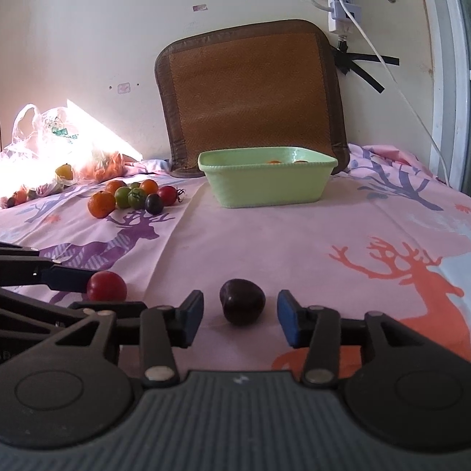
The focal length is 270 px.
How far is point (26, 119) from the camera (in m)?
0.433
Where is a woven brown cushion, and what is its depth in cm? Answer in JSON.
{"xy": [253, 94], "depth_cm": 50.7}
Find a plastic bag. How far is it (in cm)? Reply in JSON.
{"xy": [39, 152], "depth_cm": 48.5}
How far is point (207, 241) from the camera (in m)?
0.247
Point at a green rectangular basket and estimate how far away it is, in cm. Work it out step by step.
Location: (267, 181)
Opposite edges: (207, 180), (331, 172)
Apparent size = √((331 - 207)² + (180 - 172)²) = 124 px
Real size ≈ 14.4 cm
Distance from the camera = focal length · real size / apparent size = 270 · 14.4 / 124 = 31.4 cm
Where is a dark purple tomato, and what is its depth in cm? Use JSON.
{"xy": [242, 301], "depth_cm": 14.2}
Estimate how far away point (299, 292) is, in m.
0.178
